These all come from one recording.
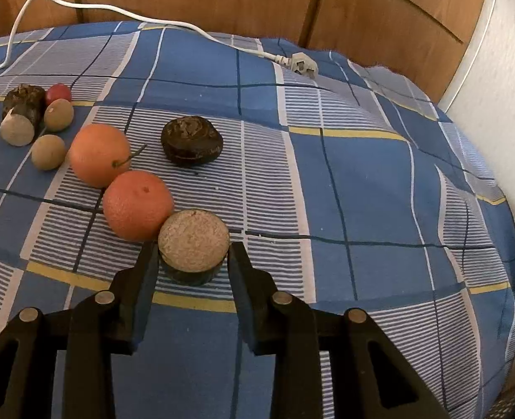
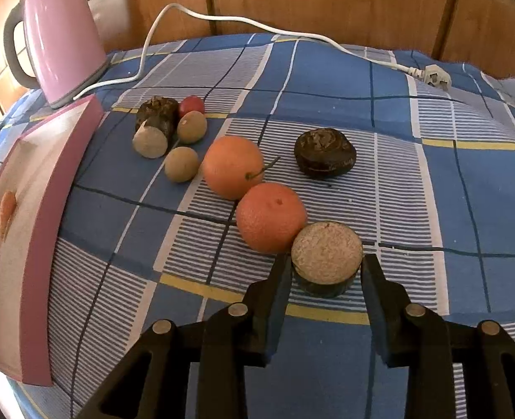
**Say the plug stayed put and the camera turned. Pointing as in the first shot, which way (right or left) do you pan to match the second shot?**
left

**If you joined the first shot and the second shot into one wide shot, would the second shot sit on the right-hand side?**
no

